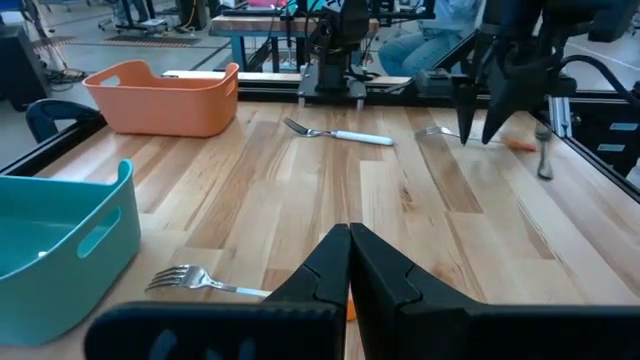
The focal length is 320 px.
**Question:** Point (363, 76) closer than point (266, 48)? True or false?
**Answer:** True

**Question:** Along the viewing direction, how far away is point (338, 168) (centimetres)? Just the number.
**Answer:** 42.3

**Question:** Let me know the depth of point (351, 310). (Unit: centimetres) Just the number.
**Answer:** 24.6

